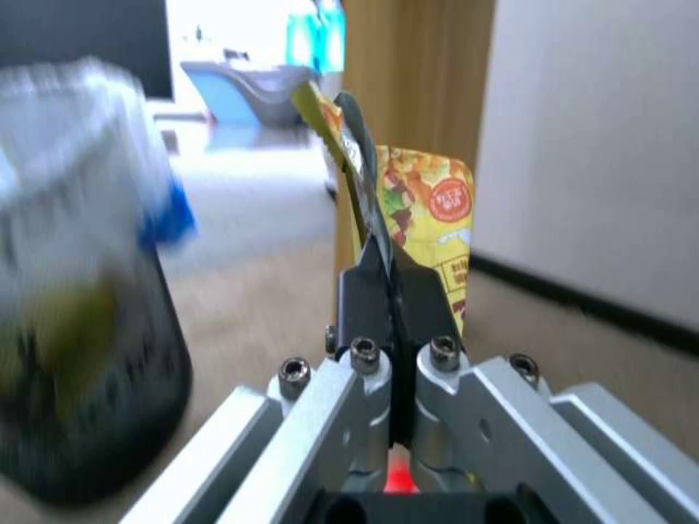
[request] Please determine how far apart the surface at 603,231 and the surface at 501,214 are. [inches] Answer in JSON.
[reply] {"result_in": 9.6}
[request] For this image, determine the depth of the surface at 636,35. [inches] Answer in JSON.
[reply] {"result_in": 29.0}
[request] How far off is the surface at 636,35 from the surface at 442,143 (inches)? Answer in JSON.
[reply] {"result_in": 17.8}
[request] depth of the surface at 679,54
[inches] Answer in JSON.
[reply] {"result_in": 27.5}
[request] In three-dimensional space, how far apart are the surface at 672,388 and the surface at 679,54 (inches)? Answer in JSON.
[reply] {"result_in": 19.5}
